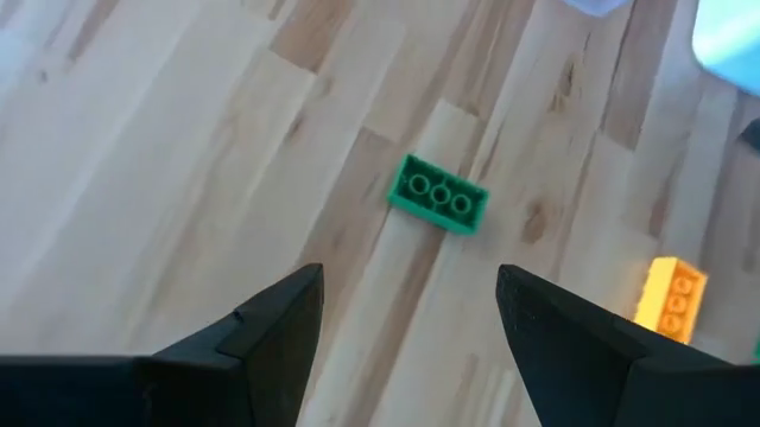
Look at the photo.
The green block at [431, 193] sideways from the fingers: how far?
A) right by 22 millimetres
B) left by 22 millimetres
A) right by 22 millimetres
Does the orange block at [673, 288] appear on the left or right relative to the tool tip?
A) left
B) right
B) right
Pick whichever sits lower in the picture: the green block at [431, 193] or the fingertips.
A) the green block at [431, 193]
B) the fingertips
B) the fingertips
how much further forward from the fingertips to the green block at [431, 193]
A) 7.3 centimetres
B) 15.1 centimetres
B) 15.1 centimetres
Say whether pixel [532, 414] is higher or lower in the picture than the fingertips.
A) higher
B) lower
B) lower
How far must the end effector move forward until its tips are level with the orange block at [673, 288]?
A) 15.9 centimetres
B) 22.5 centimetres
A) 15.9 centimetres
